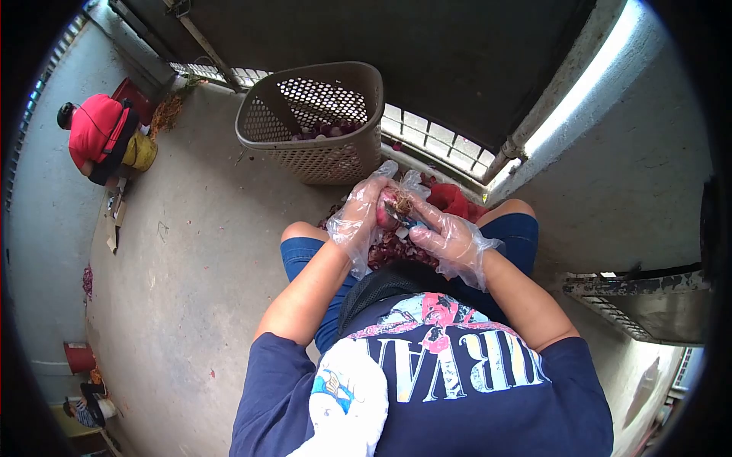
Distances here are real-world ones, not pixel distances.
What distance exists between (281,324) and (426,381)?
7.76 inches

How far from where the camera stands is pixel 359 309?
0.383 meters

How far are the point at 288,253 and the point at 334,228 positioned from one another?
0.252m

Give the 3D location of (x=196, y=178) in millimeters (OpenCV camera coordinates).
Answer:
(-947, -306, 1062)

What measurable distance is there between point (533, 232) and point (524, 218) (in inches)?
1.25

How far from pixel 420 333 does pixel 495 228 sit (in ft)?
0.931

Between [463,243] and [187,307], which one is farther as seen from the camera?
[187,307]

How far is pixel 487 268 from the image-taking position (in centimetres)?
26.6

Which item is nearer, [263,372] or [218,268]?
[263,372]

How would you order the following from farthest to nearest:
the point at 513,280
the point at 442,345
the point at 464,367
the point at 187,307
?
the point at 187,307 > the point at 513,280 > the point at 442,345 > the point at 464,367

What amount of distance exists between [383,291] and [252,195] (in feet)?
2.787

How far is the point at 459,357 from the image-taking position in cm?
19.1

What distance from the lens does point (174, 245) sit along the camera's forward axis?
101.0cm

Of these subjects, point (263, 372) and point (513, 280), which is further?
point (513, 280)

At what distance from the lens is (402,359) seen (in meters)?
0.203

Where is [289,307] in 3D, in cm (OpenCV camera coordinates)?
(-9.6, 10.0, 28.9)

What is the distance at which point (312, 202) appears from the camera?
922mm

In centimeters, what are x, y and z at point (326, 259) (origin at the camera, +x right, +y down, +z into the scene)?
(-4.7, 3.5, 29.8)

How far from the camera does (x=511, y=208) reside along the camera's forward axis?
391 millimetres

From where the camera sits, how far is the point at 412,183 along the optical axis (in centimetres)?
29.7

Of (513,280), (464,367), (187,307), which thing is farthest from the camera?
(187,307)

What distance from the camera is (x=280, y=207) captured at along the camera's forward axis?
0.943 m

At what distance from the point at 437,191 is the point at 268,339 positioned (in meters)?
0.692
